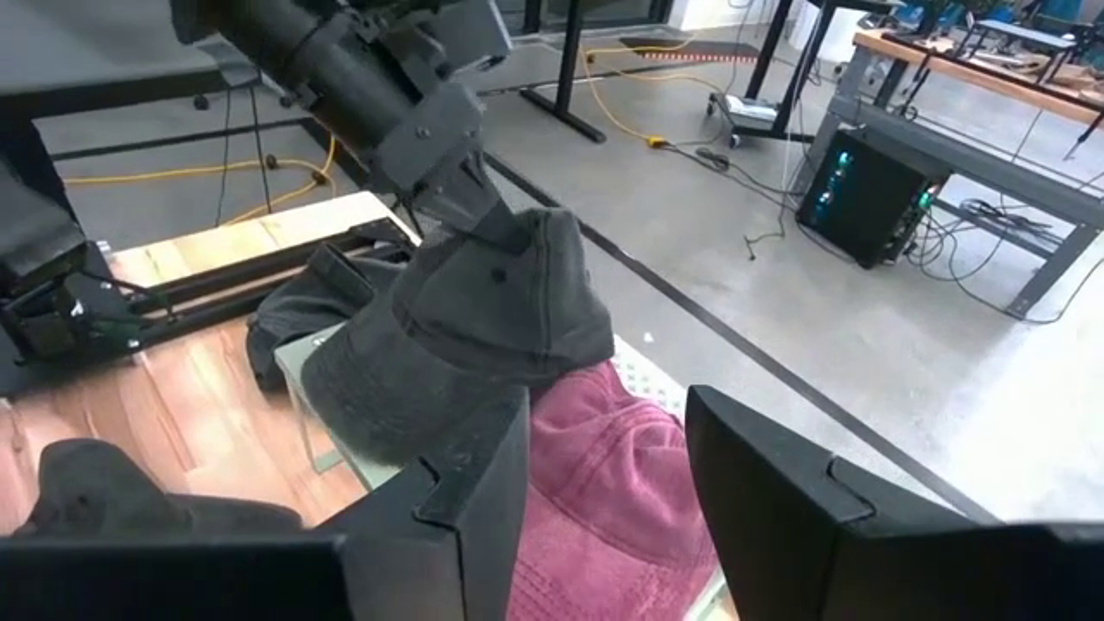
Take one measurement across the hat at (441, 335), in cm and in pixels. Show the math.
Physical span ~ 19.2 cm
Endpoints: (311, 404), (583, 262)
Span in pixels = sqrt((583 - 311)**2 + (404 - 262)**2) = 307 px
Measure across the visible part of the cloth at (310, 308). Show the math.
Physical span ~ 17.2 cm
Endpoints: (250, 366), (363, 259)
Span in pixels = sqrt((363 - 250)**2 + (366 - 259)**2) = 156 px
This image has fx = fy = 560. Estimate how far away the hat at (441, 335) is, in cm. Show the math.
Depth = focal length * physical span / span in pixels = 560 * 19.2 / 307 = 35.0 cm
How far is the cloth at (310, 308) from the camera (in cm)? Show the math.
Depth = focal length * physical span / span in pixels = 560 * 17.2 / 156 = 61.7 cm
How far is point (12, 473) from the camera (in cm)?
46.1
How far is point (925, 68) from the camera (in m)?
2.48
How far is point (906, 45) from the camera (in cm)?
247.6
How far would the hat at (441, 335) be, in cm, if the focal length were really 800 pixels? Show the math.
Depth = focal length * physical span / span in pixels = 800 * 19.2 / 307 = 50.0 cm
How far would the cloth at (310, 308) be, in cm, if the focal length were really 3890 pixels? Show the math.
Depth = focal length * physical span / span in pixels = 3890 * 17.2 / 156 = 428.9 cm
